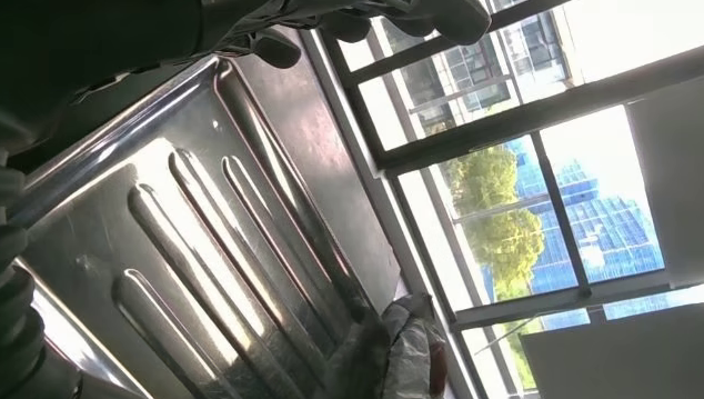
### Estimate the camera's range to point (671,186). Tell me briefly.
Estimated at 2.09 metres.

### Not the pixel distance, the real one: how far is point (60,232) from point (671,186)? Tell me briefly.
It comes to 2.42 metres.

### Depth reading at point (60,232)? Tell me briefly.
It's roughly 0.20 metres from the lens.

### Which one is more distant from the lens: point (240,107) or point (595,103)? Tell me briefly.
point (595,103)

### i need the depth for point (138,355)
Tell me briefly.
Looks like 0.22 metres.

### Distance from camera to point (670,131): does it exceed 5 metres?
no

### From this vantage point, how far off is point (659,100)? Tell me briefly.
Approximately 2.03 metres.

